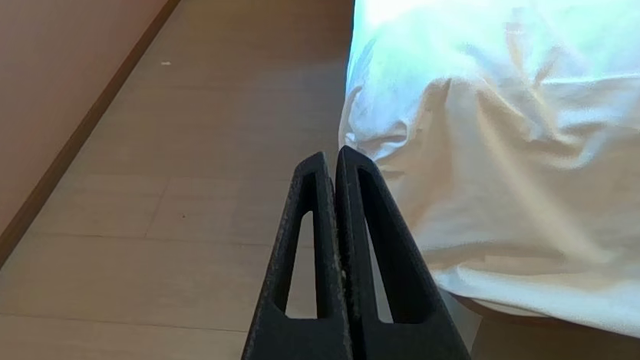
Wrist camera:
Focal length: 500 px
Question: I'm checking: the surface at (566,47) further than 0.2 meters from the camera?
Answer: Yes.

Question: Calculate the distance from the surface at (305,129) to the surface at (133,143). Measure in m. Digits only.
Answer: 0.411

Question: Distance of the surface at (285,173) relative to the surface at (566,47) (m)? Digits only.
Answer: 0.749

Question: The surface at (133,143) — depth (m)? Digits only.
Answer: 1.163

